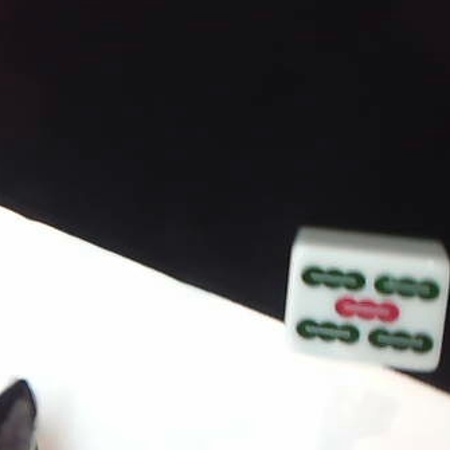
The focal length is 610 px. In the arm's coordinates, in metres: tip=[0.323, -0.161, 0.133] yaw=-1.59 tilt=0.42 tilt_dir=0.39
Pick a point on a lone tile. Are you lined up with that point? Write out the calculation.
Lone tile: pixel (368, 300)
Where the gripper would land: (319, 264)
Gap right in the image ≈ 0.014 m
Gap up in the image ≈ -0.010 m
Image right, in the arm's axes = (cos(yaw), sin(yaw)) = (cos(-1.59), sin(-1.59)) = (-0.019, -1.000)
Image up, in the arm's axes = (-sin(yaw), cos(yaw)) = (1.000, -0.019)
Move = gap right × image right + gap up × image up = 0.014 × (-0.019, -1.000) + (-0.010) × (1.000, -0.019) = (-0.010, -0.014) m
Target = tip + move = (0.323, -0.161) + (-0.010, -0.014) = (0.313, -0.175) m
Length of the move = √((-0.010)² + (-0.014)²) = 0.017 m
Lined up (within 0.02 m)? 0.017 < 0.02, so yes
